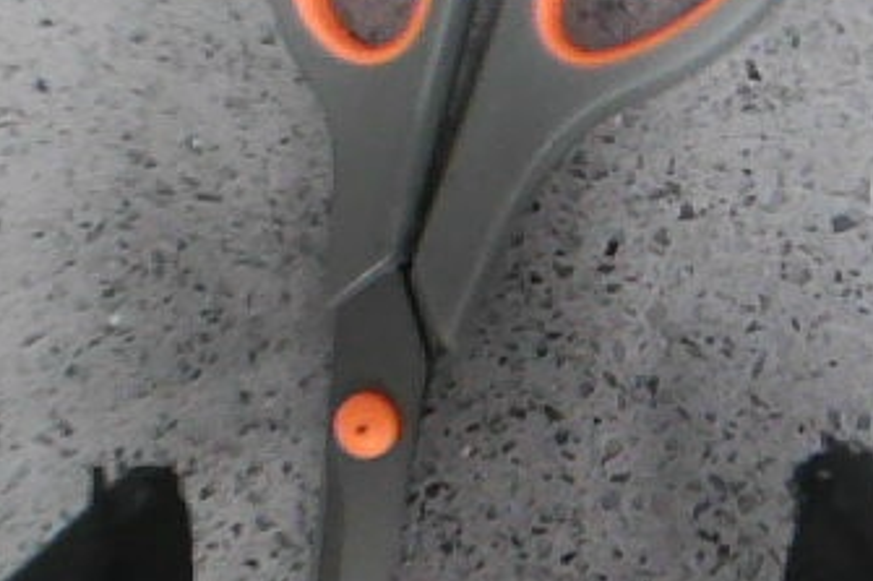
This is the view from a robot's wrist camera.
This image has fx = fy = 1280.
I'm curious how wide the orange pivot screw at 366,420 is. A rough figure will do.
10 millimeters

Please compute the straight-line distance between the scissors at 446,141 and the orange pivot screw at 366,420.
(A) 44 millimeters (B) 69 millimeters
A

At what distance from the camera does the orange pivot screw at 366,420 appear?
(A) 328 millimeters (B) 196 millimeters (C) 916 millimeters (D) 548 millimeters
B

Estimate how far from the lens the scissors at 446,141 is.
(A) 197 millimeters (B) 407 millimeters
A

